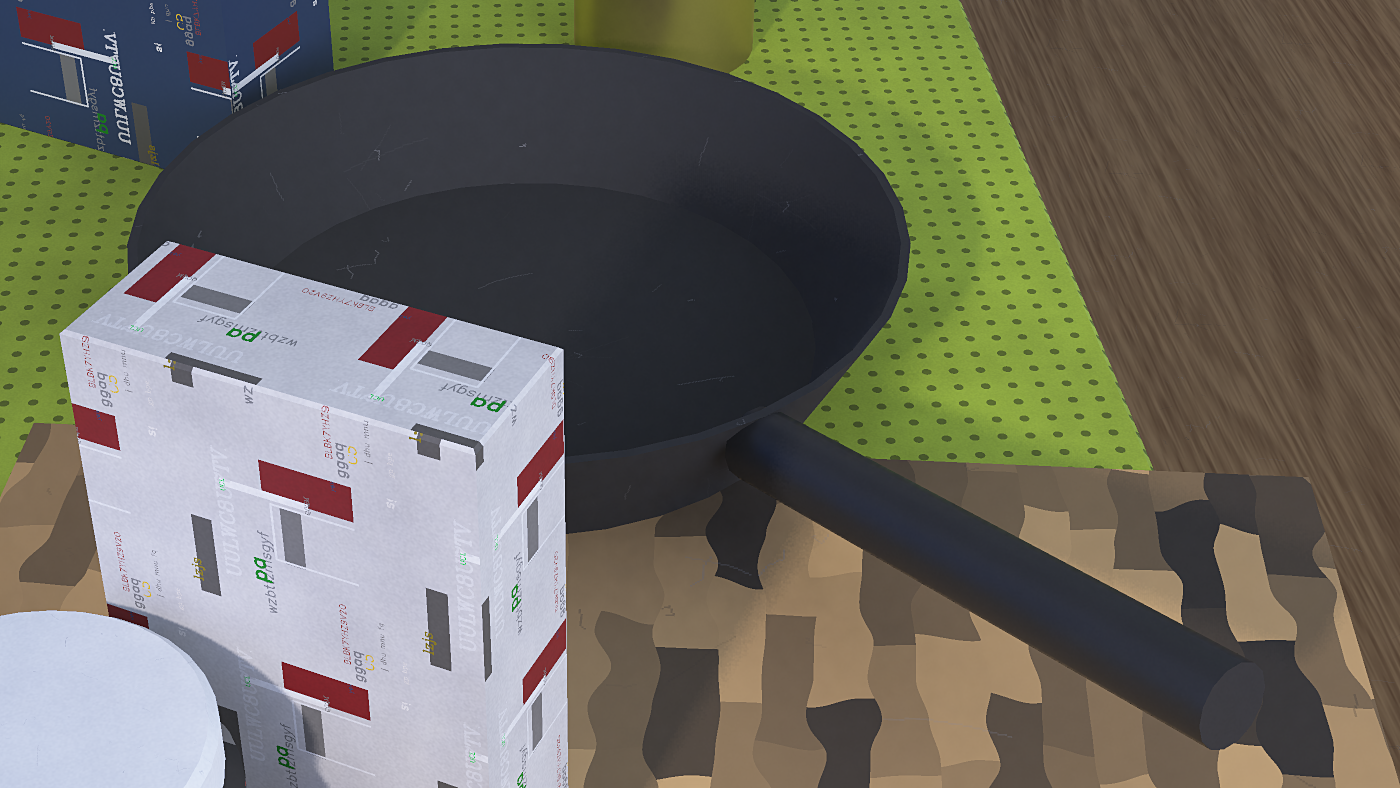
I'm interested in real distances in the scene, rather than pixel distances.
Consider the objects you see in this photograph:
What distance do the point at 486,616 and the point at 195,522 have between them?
0.07 meters

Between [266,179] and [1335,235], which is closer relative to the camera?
[266,179]

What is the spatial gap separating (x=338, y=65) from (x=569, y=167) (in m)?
0.13

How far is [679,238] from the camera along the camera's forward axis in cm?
76.4

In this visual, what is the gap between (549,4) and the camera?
0.91 meters

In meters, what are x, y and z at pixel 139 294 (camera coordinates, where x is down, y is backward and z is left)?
(-0.020, -0.443, 0.111)

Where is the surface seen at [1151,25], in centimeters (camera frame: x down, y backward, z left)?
(-39.9, -242.0, -48.9)

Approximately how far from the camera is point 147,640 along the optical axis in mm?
457

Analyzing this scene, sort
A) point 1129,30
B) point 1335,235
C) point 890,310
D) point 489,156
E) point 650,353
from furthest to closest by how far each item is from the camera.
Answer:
1. point 1129,30
2. point 1335,235
3. point 489,156
4. point 650,353
5. point 890,310

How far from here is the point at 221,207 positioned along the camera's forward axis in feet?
2.39

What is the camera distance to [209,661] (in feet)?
1.55

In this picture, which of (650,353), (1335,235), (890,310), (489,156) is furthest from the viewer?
(1335,235)

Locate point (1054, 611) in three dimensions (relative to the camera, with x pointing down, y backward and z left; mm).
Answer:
(51, -528, -84)

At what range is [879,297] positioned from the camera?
2.230ft

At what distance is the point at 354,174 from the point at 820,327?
6.88 inches

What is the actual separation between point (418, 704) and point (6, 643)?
85mm

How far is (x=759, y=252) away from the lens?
75.8cm

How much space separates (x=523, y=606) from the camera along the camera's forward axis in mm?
449

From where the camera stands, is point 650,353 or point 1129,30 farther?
point 1129,30

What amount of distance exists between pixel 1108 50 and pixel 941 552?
6.220ft

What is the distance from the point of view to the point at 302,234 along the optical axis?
755 millimetres

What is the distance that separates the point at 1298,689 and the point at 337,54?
0.46m
